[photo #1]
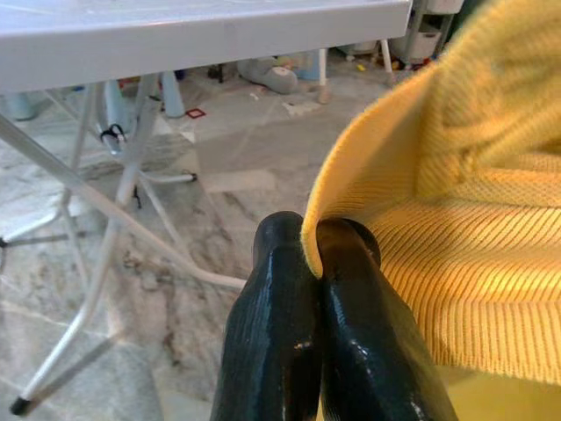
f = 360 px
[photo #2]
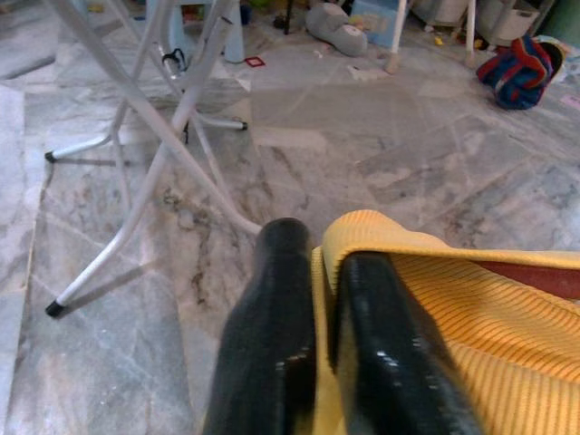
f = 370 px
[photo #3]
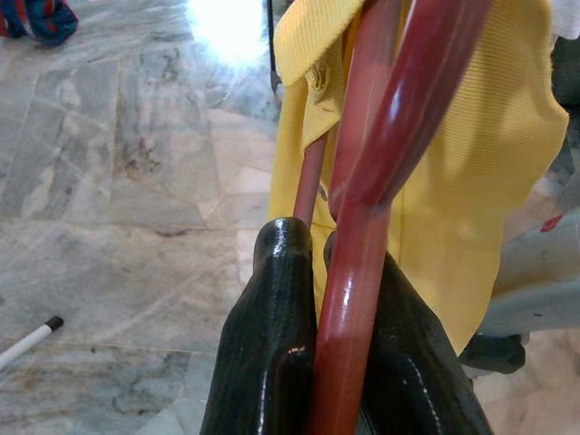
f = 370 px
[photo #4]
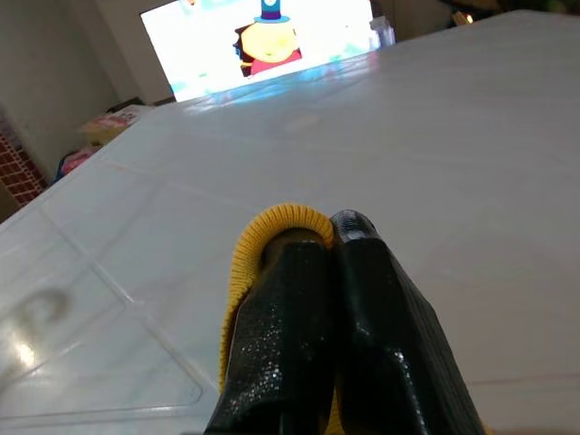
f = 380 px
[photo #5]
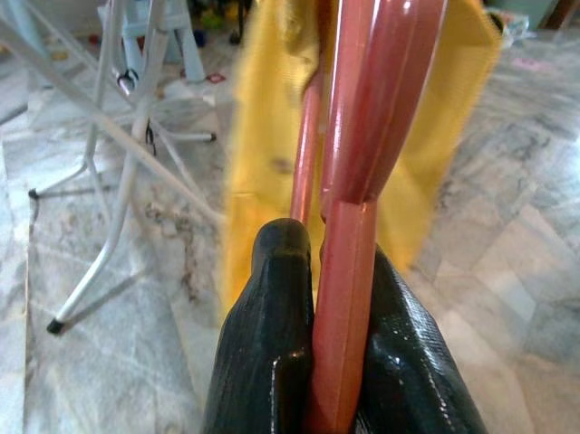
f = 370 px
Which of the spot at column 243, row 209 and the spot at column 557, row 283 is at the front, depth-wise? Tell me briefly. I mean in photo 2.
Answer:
That would be the spot at column 557, row 283.
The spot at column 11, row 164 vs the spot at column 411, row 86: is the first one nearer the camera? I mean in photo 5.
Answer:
No
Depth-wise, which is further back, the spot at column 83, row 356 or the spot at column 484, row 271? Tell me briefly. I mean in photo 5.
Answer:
the spot at column 484, row 271
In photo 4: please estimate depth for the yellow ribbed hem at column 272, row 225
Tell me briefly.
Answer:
Maybe 8.5 cm.
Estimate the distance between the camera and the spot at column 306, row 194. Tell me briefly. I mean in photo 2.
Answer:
Roughly 110.0 cm.
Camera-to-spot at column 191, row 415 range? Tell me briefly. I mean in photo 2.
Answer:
It's roughly 68.7 cm from the lens.
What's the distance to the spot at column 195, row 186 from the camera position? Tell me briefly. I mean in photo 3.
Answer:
Estimated at 104.7 cm.
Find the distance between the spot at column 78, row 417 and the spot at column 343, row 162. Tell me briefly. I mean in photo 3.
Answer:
Just about 86.5 cm.
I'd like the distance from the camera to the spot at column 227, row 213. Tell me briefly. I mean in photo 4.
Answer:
About 29.6 cm.
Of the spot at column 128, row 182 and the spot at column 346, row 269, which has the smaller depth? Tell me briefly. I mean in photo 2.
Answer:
Going with the spot at column 346, row 269.
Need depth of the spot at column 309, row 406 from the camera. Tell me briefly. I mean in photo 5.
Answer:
The depth is 5.6 cm.
